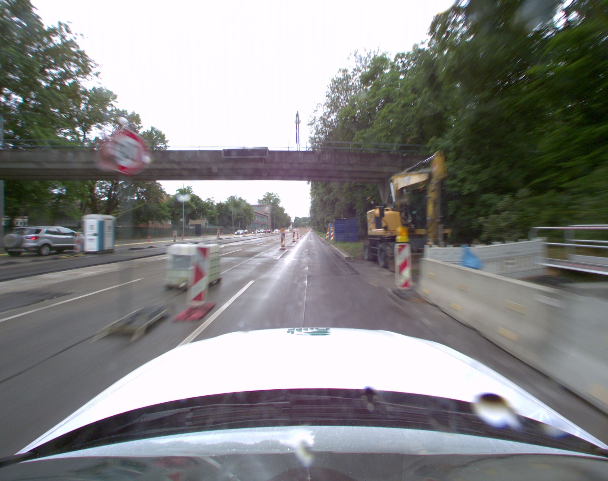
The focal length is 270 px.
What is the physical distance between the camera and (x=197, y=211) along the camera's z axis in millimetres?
60157

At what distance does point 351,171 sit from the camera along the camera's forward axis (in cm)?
1479

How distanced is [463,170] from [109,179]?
2130cm

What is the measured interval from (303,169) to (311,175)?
1.43 m

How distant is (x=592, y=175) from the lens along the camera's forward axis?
25.5 feet

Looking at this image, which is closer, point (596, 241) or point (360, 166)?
point (596, 241)

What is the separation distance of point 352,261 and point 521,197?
289 inches

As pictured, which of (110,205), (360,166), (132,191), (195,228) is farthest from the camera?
(195,228)

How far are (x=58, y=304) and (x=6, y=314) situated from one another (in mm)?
721

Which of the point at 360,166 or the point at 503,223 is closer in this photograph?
the point at 503,223

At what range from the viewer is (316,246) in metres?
23.2

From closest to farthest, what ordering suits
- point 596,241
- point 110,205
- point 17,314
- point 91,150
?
point 91,150 → point 17,314 → point 596,241 → point 110,205

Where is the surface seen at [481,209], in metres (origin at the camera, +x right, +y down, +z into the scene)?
(8.27, -1.44, 12.26)

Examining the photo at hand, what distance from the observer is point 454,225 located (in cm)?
1350

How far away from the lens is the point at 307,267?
1079cm

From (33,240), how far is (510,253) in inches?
806

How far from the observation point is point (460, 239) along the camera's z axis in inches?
561

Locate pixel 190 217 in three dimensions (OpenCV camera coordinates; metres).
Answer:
(-25.38, -5.19, 59.43)

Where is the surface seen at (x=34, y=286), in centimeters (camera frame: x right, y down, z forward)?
(-748, 124, 749)

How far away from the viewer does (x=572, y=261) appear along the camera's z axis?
7409 millimetres

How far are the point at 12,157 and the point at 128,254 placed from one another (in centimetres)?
788

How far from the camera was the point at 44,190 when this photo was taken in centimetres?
2292

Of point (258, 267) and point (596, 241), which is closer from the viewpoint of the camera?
point (596, 241)
